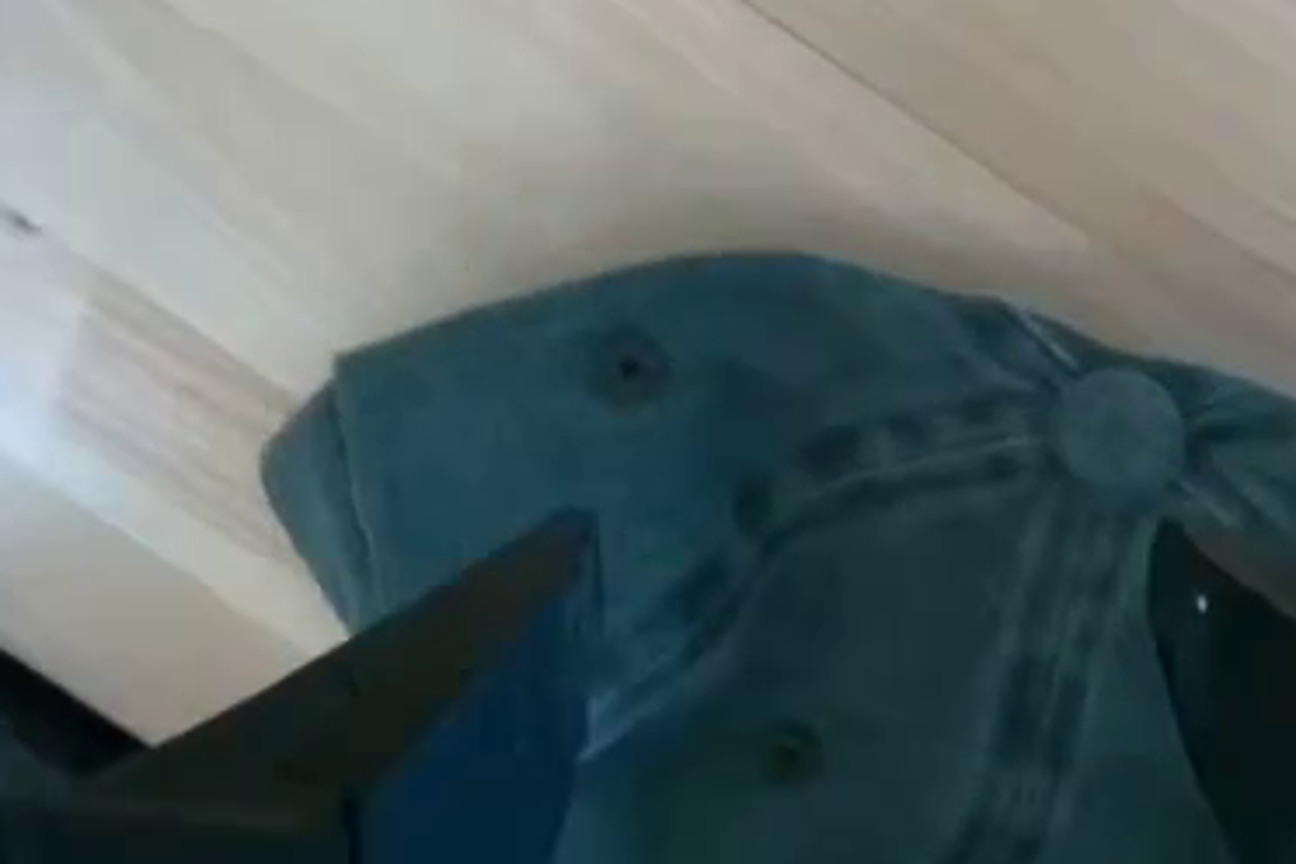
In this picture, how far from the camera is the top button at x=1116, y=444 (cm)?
Roughly 14.2 centimeters from the viewpoint.
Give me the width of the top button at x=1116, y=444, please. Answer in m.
I'd estimate 0.016 meters.
